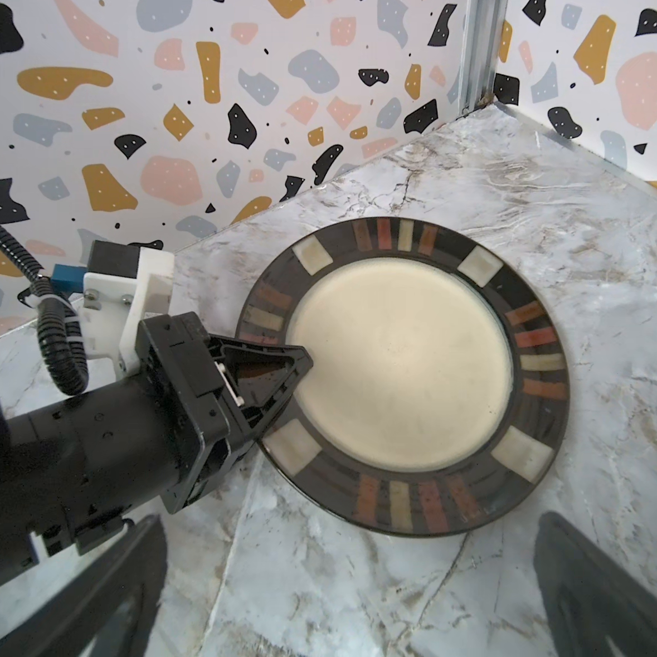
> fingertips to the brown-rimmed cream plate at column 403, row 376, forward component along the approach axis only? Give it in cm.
16.4
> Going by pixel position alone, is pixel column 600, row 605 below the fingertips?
yes
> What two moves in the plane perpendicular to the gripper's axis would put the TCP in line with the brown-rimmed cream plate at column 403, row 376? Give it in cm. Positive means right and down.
(4.0, 7.0)
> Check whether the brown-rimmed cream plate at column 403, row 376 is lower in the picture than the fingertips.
no
